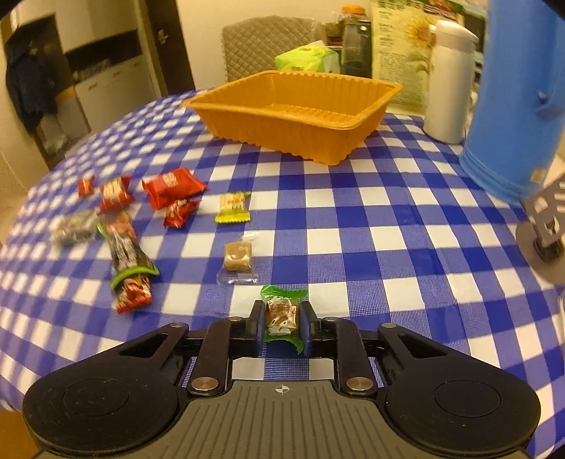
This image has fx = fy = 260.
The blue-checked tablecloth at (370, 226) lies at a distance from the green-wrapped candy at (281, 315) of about 13 centimeters.
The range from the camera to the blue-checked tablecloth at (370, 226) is 22 centimeters.
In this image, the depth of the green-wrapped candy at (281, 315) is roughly 13 centimeters.
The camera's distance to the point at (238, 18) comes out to 98 centimeters.
